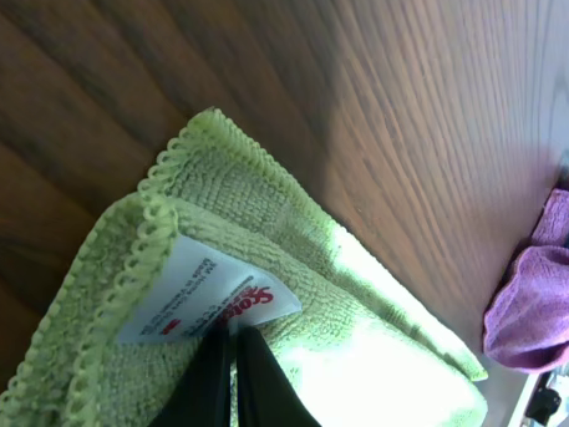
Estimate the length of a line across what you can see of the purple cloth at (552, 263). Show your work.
Physical span ≈ 17.9 cm
Endpoints: (552, 193), (552, 367)
Apparent span = 367 - 193 = 174 px
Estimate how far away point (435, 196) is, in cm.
17.8
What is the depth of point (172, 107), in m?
0.073
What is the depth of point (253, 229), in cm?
8.8
